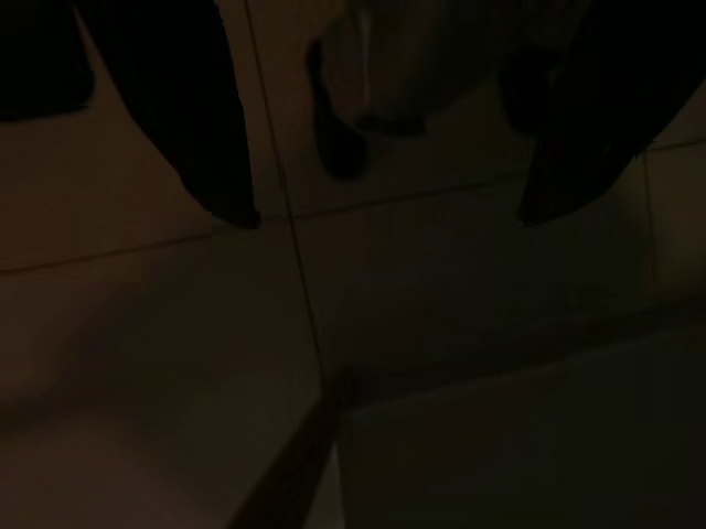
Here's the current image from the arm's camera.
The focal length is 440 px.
**Question:** What's the spatial distance between the point at (84,261) and the point at (296,153)? Report lengths in cm.
**Answer:** Somewhere around 34.1 centimeters.

**Question:** The point at (211,227) to the point at (310,281), how far? Report lengths in cm.
**Answer:** It's about 15.9 centimeters.

**Question:** Work out how far the point at (310,281) is from the camera's viewpoint. Report lengths in cm.
**Answer:** Roughly 63.4 centimeters.

**Question:** Quick one: depth of the point at (84,261)? Report lengths in cm.
**Answer:** Looks like 61.9 centimeters.

